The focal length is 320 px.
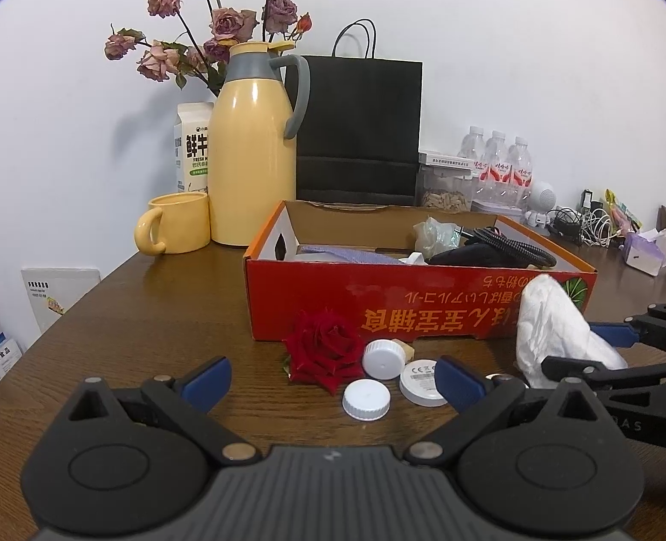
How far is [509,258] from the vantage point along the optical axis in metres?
0.262

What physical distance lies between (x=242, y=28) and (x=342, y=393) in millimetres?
528

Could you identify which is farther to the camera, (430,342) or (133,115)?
(133,115)

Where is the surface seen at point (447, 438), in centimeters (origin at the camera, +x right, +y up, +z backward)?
(2.6, -3.8, -6.2)

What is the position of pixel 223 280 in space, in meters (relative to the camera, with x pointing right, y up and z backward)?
(-0.127, -0.012, -0.359)

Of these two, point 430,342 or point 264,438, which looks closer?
point 264,438

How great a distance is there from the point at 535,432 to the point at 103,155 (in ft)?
3.030

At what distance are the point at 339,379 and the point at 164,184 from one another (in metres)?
0.681

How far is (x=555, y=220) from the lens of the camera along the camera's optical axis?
0.683 meters

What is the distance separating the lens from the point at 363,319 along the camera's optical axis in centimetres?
24.3

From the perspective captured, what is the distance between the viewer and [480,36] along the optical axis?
54.9cm

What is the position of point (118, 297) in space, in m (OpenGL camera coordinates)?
(-0.247, -0.029, -0.307)

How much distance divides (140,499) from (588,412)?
0.110m

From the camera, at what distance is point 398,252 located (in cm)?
45.8

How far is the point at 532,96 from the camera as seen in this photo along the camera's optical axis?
0.602m

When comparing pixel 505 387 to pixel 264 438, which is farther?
pixel 264 438

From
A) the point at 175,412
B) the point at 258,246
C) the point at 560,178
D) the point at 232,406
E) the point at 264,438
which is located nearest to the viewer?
the point at 175,412

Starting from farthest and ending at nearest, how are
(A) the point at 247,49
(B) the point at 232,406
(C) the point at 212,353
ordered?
(A) the point at 247,49
(C) the point at 212,353
(B) the point at 232,406

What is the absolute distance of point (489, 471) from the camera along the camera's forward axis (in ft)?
0.154

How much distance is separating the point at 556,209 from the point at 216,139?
2.550 ft

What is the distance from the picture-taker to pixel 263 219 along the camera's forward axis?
454 millimetres

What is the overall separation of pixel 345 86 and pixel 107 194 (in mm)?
645

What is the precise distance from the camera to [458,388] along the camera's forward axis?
0.373ft
